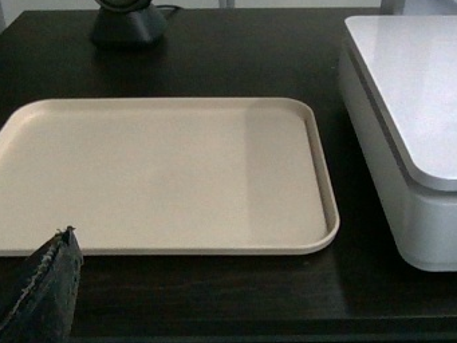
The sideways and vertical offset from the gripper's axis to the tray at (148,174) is 93 millimeters left and 210 millimeters down.
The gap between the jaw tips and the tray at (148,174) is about 386 millimeters.
